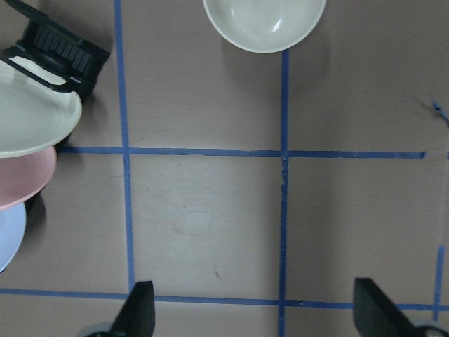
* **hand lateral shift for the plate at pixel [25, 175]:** left by 11.0 in
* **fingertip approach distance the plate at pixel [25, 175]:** 10.7 in
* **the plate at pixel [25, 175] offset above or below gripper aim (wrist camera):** up by 0.8 in
